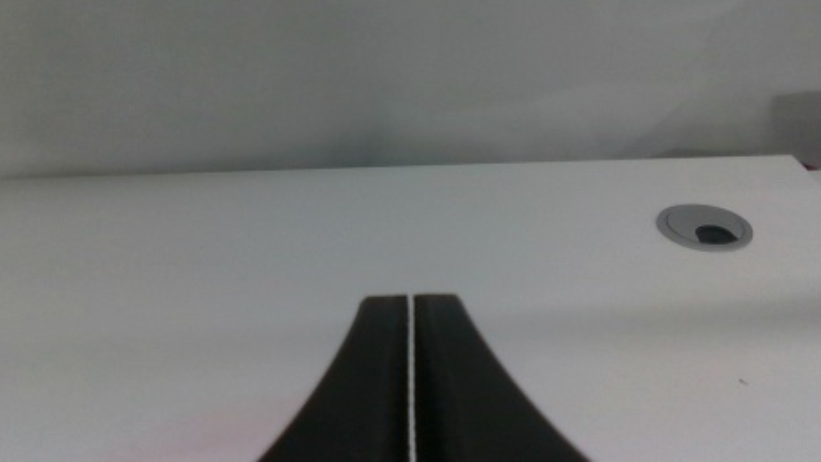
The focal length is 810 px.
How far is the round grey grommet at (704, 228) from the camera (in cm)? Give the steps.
Physical size ≈ 5.6 cm
Edge pixels: (660, 228), (751, 228)
Apparent size = 751 - 660 = 91 px
Depth = focal length · physical size / apparent size = 810 · 5.6 / 91 = 49.8 cm
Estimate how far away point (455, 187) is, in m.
0.57
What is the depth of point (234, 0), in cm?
55.8
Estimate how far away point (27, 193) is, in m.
0.58
